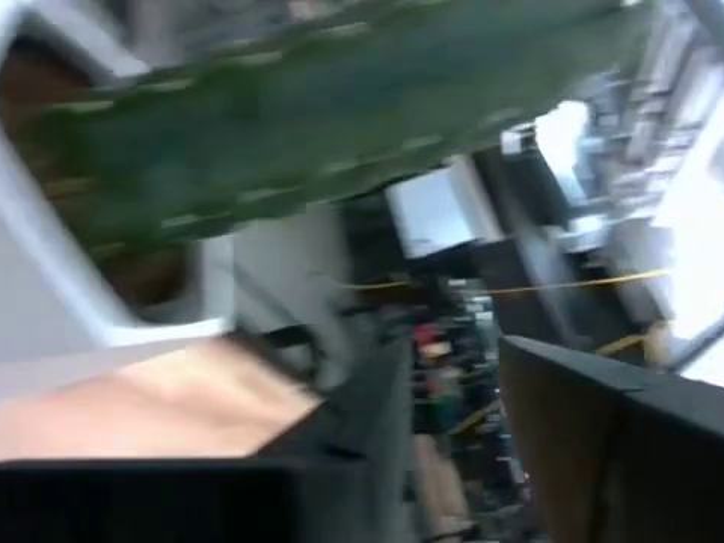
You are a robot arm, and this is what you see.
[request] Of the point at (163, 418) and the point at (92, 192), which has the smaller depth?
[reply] The point at (92, 192).
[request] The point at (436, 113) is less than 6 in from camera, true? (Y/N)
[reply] N.
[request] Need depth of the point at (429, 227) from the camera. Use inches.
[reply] 153.8 in.
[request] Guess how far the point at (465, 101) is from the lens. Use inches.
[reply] Around 7.9 in.
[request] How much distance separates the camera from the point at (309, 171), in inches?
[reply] It's roughly 7.7 in from the lens.
